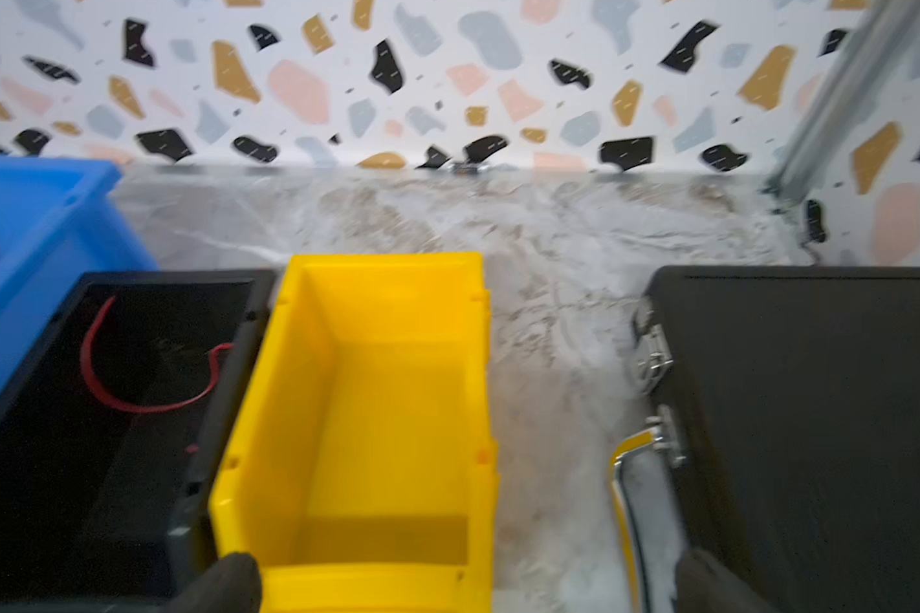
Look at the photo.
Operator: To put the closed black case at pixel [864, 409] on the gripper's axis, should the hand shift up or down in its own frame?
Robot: Shift down.
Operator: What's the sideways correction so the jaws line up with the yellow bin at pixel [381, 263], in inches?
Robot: Close to 2.2 inches to the left.
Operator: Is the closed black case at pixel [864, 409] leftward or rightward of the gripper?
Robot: Easy: right.
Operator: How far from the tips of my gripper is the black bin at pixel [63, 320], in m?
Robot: approx 0.279 meters
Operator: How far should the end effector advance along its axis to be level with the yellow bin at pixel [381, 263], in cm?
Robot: Around 19.1 centimeters to go.
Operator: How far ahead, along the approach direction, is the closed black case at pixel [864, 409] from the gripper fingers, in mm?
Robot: About 120 millimeters along the axis.
